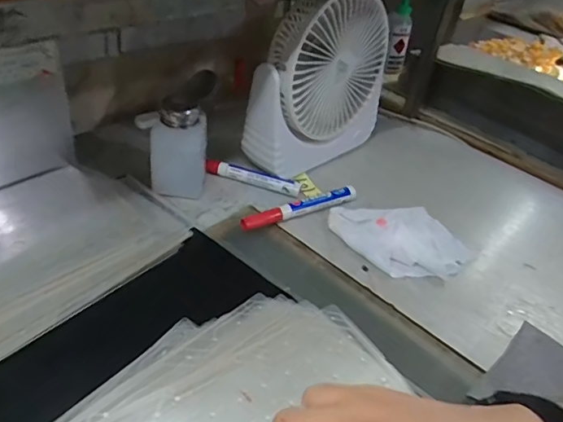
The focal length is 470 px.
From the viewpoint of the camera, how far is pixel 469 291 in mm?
453

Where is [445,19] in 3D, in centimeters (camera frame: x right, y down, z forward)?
(21.7, -25.3, 62.5)

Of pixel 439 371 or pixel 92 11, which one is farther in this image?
pixel 439 371

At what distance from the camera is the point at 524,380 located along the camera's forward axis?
1.186 ft

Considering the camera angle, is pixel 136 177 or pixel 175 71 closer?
pixel 136 177

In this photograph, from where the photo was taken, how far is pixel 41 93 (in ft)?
1.444

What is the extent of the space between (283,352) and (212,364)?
0.049m

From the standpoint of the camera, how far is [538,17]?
1373 millimetres

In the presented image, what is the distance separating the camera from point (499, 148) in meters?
0.702

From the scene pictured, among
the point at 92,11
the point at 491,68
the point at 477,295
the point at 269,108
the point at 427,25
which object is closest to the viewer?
the point at 92,11

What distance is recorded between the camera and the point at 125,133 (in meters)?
0.639

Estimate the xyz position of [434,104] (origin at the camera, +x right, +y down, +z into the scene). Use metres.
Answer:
(0.255, -0.177, 0.787)

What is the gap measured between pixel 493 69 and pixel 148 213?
64.7 cm

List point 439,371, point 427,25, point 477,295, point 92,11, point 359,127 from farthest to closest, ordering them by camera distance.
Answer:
1. point 427,25
2. point 359,127
3. point 477,295
4. point 439,371
5. point 92,11

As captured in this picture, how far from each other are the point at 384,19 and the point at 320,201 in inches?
8.67

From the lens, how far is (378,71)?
585 mm

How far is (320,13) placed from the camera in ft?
1.511

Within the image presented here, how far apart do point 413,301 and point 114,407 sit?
10.68 inches

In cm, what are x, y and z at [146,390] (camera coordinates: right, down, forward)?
(-8.3, 11.1, 28.9)

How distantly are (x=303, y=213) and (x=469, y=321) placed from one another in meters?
0.193

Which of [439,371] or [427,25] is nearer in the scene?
[439,371]

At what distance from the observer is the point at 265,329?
34.0cm

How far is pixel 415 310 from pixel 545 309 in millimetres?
129
